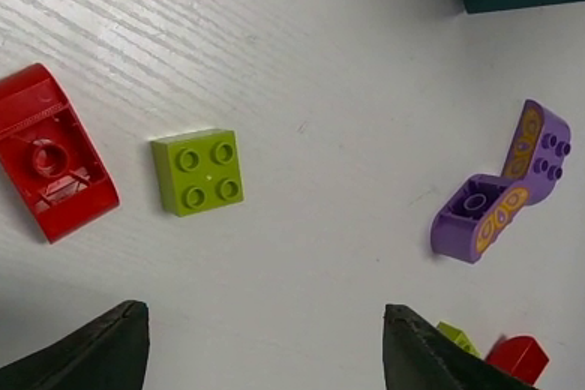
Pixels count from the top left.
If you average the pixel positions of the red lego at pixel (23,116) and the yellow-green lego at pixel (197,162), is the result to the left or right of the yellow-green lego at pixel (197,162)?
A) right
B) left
B
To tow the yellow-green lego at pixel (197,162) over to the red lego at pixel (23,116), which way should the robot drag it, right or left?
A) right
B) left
B
